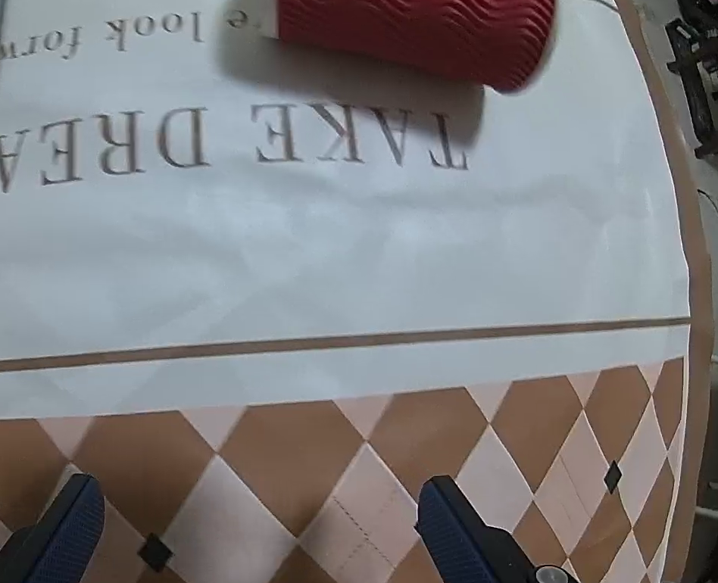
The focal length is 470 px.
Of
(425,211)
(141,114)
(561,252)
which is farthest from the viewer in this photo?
(561,252)

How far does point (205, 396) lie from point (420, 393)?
0.089 m

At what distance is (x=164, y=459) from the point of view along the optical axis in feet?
0.531

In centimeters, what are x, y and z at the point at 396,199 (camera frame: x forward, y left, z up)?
(19.8, -1.7, 3.9)

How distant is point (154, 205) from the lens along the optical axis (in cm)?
16.9

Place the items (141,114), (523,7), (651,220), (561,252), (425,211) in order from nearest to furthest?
(523,7), (141,114), (425,211), (561,252), (651,220)

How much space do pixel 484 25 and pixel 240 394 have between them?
0.172 m

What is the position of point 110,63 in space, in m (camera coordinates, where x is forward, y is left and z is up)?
(0.169, 0.102, 0.106)

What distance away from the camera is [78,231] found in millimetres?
160

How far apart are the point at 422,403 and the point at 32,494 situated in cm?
17.0

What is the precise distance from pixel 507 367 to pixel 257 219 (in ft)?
0.419

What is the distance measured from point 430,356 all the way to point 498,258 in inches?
2.24

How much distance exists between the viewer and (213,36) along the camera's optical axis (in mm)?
183

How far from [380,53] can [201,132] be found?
81 millimetres

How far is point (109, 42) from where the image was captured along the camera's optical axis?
0.169 metres

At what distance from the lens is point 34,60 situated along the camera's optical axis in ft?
0.519

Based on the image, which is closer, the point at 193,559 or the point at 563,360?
the point at 193,559

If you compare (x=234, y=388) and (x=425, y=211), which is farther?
(x=425, y=211)

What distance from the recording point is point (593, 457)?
0.221m

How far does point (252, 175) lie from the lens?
18.1 cm

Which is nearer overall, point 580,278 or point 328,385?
point 328,385

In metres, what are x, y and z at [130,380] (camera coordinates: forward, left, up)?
(0.161, 0.087, -0.033)

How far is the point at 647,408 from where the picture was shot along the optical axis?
0.235m
